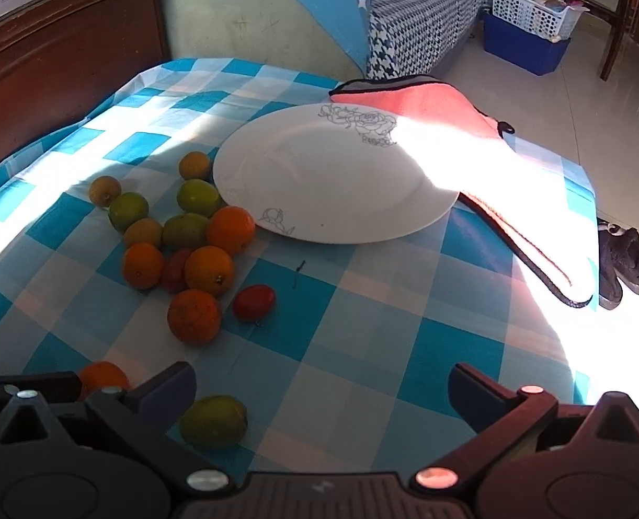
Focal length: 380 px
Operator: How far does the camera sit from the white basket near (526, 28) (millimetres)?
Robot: 1293mm
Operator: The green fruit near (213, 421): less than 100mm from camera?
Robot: nope
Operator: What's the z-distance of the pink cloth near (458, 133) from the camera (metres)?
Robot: 0.336m
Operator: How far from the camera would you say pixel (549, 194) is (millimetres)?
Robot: 321mm
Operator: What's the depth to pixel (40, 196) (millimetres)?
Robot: 316mm
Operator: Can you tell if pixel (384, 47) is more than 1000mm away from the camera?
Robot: nope
